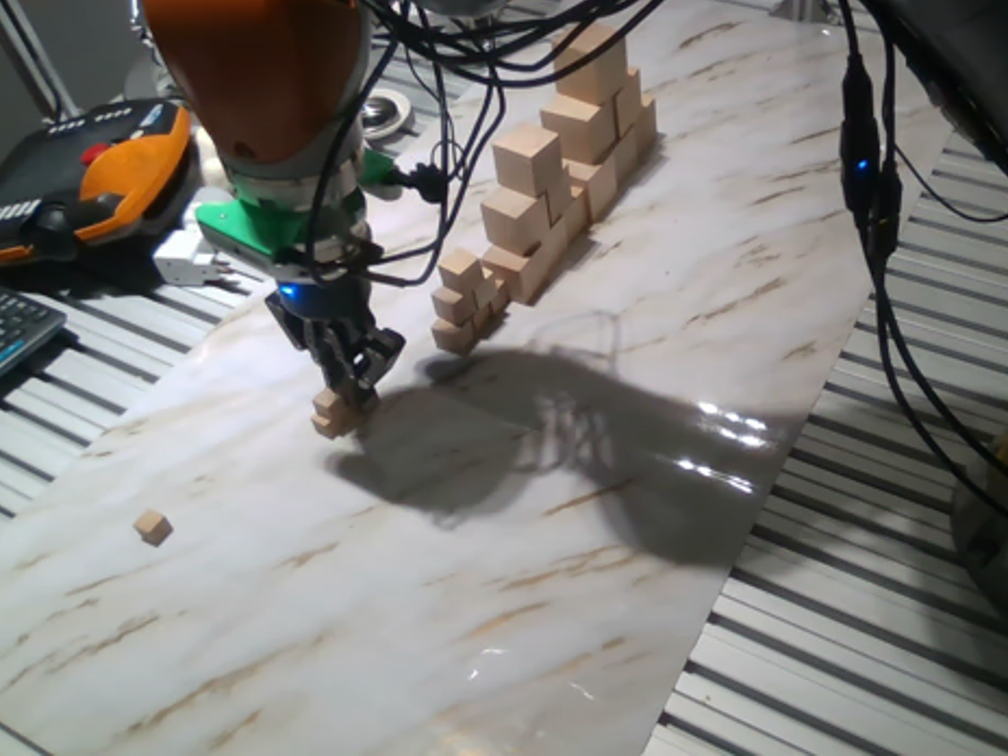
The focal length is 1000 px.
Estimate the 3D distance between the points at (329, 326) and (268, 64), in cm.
28.0
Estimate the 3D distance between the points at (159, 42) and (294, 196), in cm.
13.4
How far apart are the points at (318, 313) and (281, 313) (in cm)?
9.3
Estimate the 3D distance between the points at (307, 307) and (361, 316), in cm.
4.8
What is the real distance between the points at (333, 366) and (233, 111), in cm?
33.2
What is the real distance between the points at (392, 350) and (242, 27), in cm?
32.4
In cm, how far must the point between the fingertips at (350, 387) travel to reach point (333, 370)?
2.3
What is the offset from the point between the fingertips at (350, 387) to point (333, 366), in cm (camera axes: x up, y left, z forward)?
2.1, 1.5, -0.6
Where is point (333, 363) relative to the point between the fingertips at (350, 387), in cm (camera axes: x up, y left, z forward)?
2.3, 1.4, -0.7
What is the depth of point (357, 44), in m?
0.676
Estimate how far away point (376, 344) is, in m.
0.851
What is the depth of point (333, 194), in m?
0.739
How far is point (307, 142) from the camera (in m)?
0.689
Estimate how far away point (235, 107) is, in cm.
65.0
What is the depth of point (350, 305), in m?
0.832
